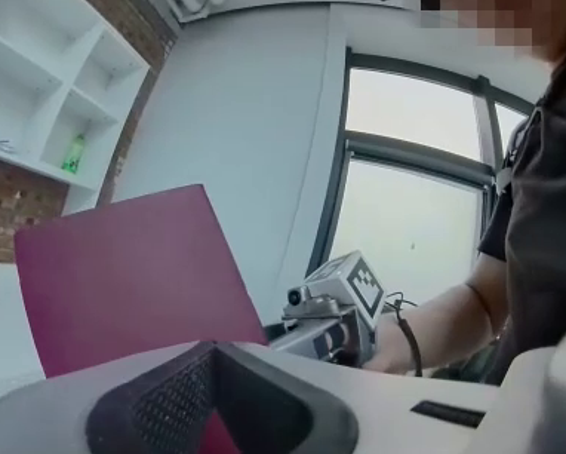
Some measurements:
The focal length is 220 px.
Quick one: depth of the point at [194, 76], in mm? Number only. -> 1140
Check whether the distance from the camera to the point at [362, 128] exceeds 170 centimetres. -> No.
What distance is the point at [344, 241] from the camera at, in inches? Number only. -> 47.0
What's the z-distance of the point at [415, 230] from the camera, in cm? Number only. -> 117.2
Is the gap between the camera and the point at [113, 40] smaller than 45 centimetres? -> No.
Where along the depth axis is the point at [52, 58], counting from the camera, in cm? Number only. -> 47.4
